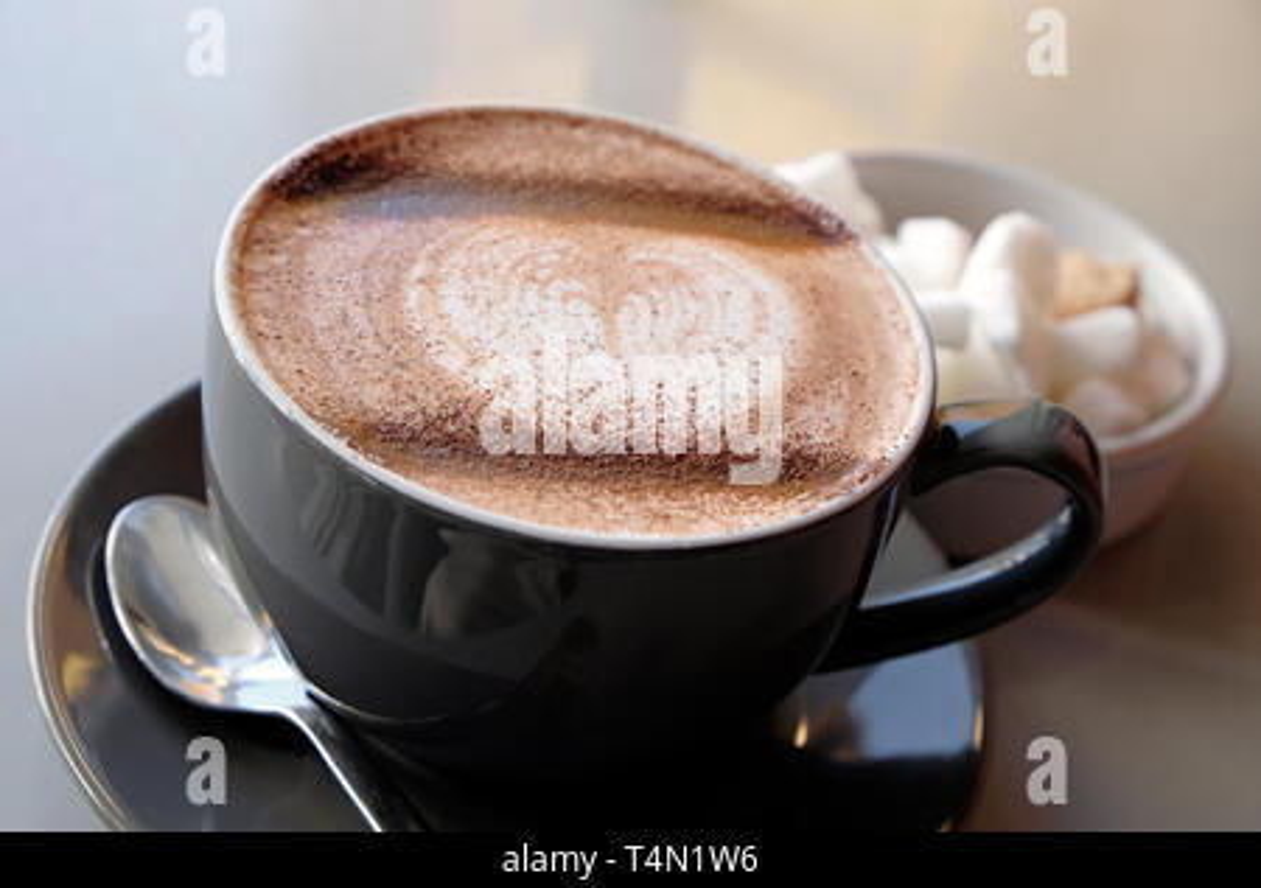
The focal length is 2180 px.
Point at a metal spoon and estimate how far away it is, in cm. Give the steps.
Location: (222, 640)
Edges: (113, 522), (396, 827)
Apparent size = √((396 − 113)² + (827 − 522)²) = 416 px
True size ≈ 6.5 cm
Depth = focal length × true size / apparent size = 2180 × 6.5 / 416 = 34.1 cm
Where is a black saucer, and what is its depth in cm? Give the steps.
Location: (281, 782)
Edges: (37, 656), (970, 774)
Apparent size = √((970 − 37)² + (774 − 656)²) = 940 px
True size ≈ 14.4 cm
Depth = focal length × true size / apparent size = 2180 × 14.4 / 940 = 33.4 cm
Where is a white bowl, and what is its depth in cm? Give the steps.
Location: (1108, 239)
Edges: (987, 161), (1133, 530)
Apparent size = √((1133 − 987)² + (530 − 161)²) = 397 px
True size ≈ 7.9 cm
Depth = focal length × true size / apparent size = 2180 × 7.9 / 397 = 43.4 cm
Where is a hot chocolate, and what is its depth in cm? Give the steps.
Location: (575, 323)
Edges: (233, 245), (912, 396)
Apparent size = √((912 − 233)² + (396 − 245)²) = 696 px
True size ≈ 10.3 cm
Depth = focal length × true size / apparent size = 2180 × 10.3 / 696 = 32.3 cm
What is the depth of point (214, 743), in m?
0.32
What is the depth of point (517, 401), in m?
0.31
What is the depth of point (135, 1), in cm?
50.9
